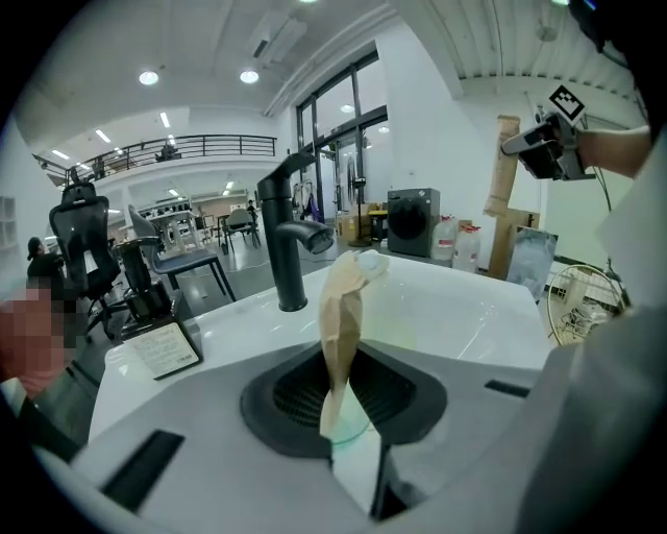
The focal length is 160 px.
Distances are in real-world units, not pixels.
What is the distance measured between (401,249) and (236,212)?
8.826 ft

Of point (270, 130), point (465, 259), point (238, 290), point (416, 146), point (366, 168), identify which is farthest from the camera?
point (270, 130)

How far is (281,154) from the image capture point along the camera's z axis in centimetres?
480.0

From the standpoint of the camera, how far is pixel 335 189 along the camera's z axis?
395.3 cm

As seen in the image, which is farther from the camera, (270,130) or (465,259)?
(270,130)

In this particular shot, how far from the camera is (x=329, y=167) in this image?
13.410ft

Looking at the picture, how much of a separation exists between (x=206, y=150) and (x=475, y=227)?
22.508ft

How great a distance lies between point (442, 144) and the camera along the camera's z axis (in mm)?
1726

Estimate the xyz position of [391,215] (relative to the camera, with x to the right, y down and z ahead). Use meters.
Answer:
(0.729, -0.639, 1.967)

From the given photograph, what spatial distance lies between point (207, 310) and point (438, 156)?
3291mm

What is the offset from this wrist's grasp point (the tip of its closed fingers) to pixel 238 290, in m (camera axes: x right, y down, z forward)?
(-0.884, 0.187, 1.150)

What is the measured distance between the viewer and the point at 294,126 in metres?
4.14

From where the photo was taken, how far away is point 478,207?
1673 mm

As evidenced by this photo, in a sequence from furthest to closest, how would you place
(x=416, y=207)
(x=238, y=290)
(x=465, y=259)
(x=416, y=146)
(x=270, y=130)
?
1. (x=270, y=130)
2. (x=416, y=146)
3. (x=416, y=207)
4. (x=465, y=259)
5. (x=238, y=290)

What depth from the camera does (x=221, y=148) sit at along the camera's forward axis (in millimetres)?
3783

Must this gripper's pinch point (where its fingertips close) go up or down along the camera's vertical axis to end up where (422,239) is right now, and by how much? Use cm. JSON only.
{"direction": "up", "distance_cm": 34.9}

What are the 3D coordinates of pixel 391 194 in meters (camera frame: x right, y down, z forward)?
(0.716, -0.900, 1.886)

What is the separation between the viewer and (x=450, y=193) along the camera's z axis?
1913 millimetres

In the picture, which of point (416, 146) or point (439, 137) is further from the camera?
point (416, 146)

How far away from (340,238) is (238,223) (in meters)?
1.92

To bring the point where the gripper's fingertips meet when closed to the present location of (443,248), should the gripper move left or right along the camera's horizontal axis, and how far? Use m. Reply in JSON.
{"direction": "right", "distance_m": 1.257}

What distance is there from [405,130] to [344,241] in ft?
7.33

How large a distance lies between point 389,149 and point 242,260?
3350 millimetres

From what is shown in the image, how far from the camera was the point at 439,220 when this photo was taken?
1797 millimetres

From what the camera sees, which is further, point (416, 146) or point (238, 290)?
point (416, 146)

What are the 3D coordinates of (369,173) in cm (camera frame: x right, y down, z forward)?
(73.0, -198.4, 314.6)

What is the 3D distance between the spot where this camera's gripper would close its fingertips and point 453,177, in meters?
2.73
